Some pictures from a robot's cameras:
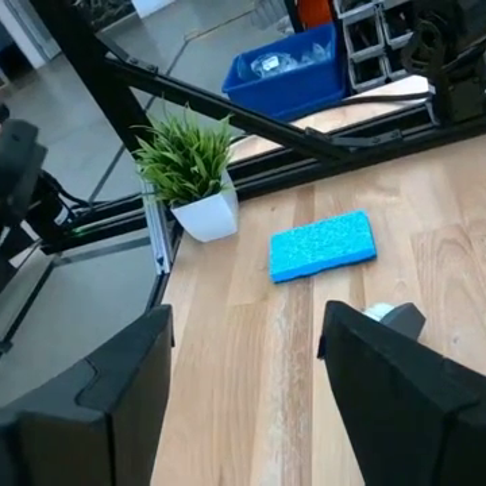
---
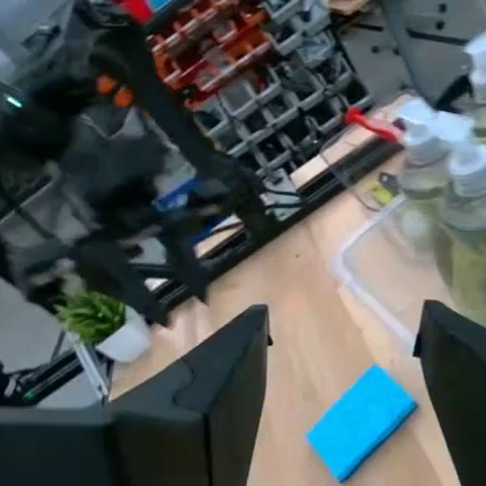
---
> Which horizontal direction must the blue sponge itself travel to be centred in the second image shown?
left
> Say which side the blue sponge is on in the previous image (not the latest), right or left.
right
